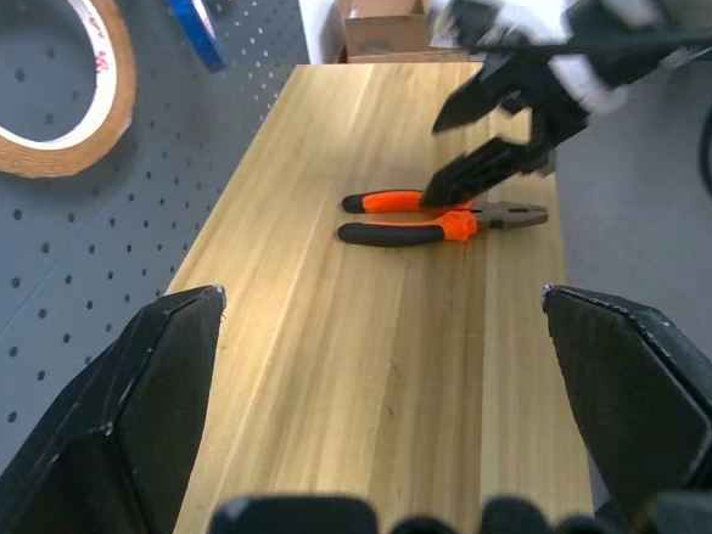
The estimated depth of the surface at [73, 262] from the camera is 10.3 inches.
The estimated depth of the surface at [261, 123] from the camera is 19.2 inches.
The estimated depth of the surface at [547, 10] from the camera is 8.9 inches.
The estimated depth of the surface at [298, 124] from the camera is 19.1 inches.
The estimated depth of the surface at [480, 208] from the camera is 14.2 inches.
